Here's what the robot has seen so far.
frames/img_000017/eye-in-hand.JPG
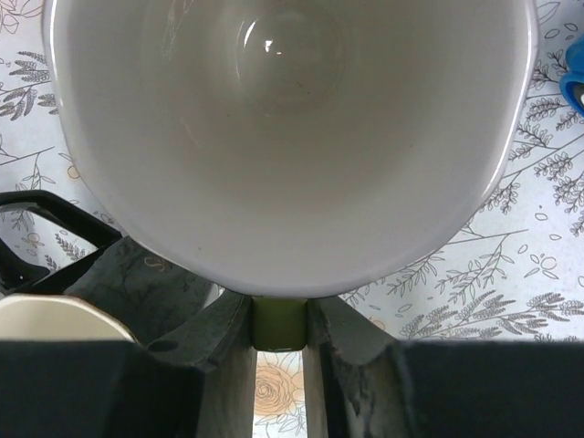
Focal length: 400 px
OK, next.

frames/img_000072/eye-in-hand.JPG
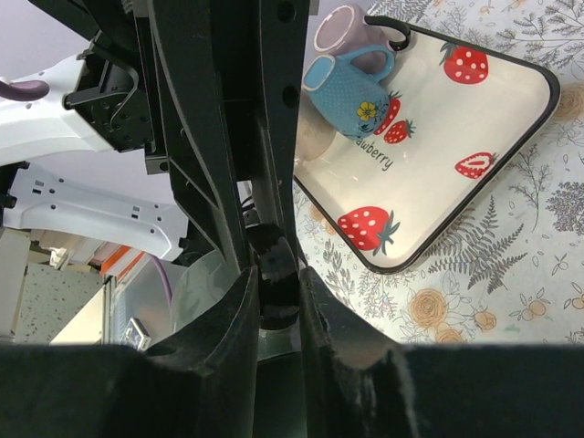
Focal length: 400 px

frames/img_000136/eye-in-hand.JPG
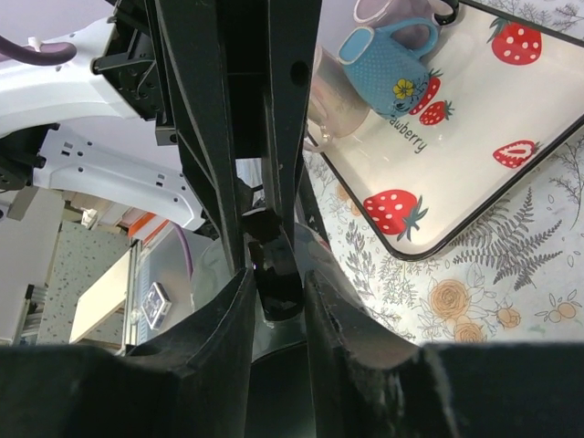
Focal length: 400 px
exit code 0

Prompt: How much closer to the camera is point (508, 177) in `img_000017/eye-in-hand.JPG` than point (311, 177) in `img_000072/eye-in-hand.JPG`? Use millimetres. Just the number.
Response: 374

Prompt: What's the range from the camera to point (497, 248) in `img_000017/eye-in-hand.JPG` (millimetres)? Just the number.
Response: 229

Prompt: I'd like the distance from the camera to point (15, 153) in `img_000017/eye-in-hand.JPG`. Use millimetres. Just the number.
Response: 235

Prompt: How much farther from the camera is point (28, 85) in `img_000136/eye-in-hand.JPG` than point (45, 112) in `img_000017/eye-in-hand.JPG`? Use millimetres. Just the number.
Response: 70

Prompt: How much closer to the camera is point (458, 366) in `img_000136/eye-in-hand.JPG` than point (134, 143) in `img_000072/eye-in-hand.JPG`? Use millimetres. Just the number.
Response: 266

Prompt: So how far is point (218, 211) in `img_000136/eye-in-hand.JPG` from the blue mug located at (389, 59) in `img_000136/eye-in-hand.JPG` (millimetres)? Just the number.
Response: 366

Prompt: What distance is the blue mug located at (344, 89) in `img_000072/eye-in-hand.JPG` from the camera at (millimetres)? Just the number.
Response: 487

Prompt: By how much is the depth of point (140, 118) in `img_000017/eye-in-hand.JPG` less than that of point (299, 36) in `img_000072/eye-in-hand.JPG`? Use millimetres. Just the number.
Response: 69

